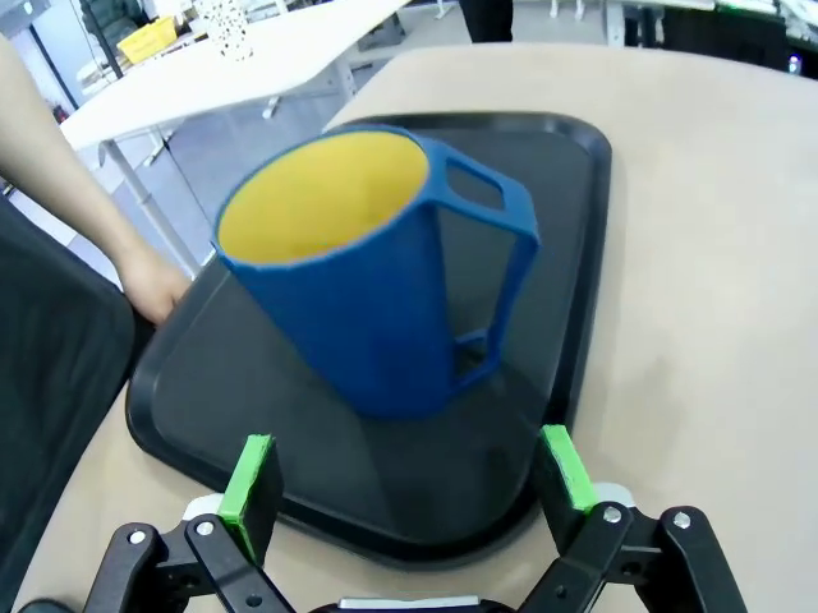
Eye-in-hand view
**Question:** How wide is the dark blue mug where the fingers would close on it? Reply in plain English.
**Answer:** I'd put it at 9.2 cm.

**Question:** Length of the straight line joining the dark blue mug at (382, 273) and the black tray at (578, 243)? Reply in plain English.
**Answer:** It comes to 17.3 cm.

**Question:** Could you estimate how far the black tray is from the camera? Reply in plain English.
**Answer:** I'd estimate 26.4 cm.

